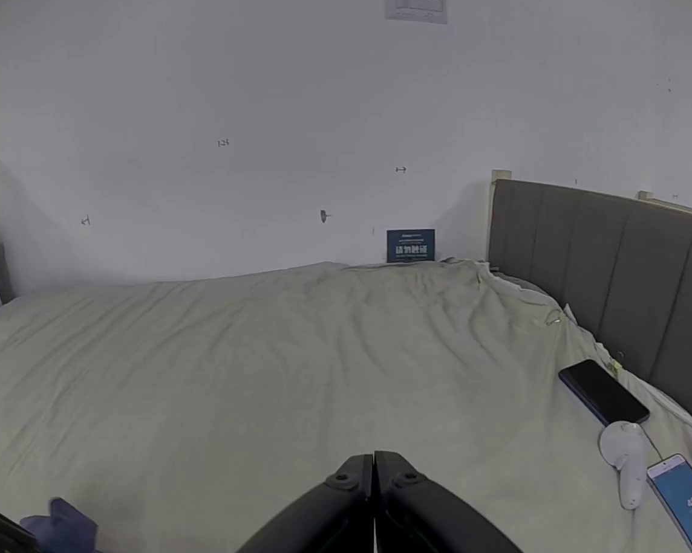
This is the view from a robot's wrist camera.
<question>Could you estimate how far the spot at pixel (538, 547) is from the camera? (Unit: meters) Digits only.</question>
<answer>0.235</answer>
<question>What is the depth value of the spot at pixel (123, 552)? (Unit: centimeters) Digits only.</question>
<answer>24.3</answer>
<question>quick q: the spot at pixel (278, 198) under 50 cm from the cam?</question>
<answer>no</answer>
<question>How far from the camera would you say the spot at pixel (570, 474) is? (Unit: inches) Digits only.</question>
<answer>12.3</answer>
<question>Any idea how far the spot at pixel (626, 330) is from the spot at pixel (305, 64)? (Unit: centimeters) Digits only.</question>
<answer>118.0</answer>
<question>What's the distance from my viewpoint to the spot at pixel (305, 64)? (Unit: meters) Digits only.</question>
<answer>1.037</answer>
